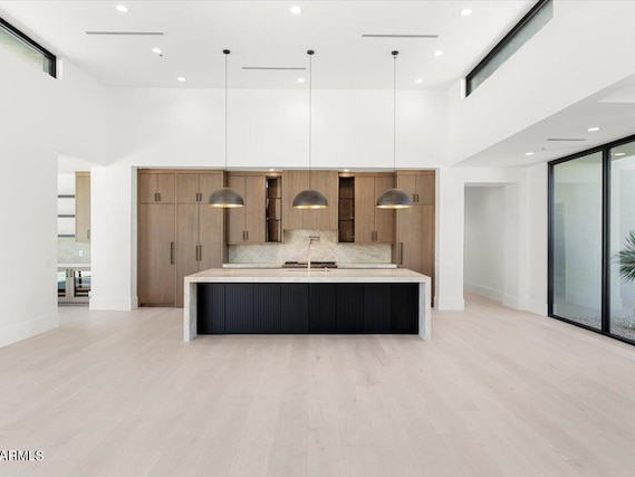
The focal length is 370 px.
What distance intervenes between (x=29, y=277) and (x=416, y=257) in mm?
6292

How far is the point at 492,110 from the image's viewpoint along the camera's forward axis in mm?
5380

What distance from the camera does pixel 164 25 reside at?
487cm

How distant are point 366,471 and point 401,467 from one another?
0.71 ft

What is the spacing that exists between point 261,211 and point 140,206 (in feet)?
7.63

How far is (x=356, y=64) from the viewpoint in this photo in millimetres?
5925

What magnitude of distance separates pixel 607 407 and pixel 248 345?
3638mm

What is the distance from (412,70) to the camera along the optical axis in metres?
6.18

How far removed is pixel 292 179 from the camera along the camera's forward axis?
732 centimetres

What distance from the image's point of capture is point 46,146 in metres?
5.54

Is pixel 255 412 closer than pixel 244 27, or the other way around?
pixel 255 412

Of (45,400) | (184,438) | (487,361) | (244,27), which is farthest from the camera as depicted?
(244,27)

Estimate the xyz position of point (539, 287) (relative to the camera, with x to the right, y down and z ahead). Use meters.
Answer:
(4.02, 0.89, 6.75)

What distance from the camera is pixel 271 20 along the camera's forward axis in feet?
15.5

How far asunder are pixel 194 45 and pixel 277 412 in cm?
503

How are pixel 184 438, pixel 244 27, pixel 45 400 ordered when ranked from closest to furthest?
pixel 184 438 → pixel 45 400 → pixel 244 27

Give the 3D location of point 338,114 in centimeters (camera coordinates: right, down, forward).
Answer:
(40, -233, 705)

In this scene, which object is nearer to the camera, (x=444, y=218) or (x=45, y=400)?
(x=45, y=400)

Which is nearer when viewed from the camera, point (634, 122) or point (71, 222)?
point (634, 122)

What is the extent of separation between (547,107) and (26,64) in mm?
6651

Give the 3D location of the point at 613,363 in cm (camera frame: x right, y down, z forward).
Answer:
(324, 137, 407)

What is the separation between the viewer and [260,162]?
7063mm

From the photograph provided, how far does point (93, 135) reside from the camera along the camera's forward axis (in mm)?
6682
